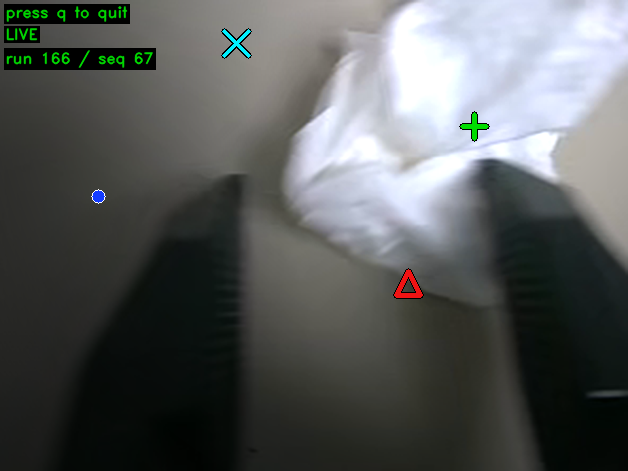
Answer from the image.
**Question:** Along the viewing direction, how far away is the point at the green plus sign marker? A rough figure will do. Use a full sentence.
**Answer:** The camera's distance to the point at the green plus sign marker comes out to 11 centimetres.

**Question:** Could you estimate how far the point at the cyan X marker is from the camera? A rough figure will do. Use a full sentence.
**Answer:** Judging by eye, the point at the cyan X marker is 13 centimetres from the camera.

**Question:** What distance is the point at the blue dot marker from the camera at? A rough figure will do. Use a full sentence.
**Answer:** The point at the blue dot marker sits 12 centimetres from the camera.

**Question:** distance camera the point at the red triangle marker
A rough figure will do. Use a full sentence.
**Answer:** Along the camera's viewing axis, the point at the red triangle marker is 12 centimetres out.

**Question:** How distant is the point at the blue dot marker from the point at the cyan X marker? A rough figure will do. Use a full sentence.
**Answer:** distance from the point at the cyan X marker to the point at the blue dot marker is roughly 3 centimetres

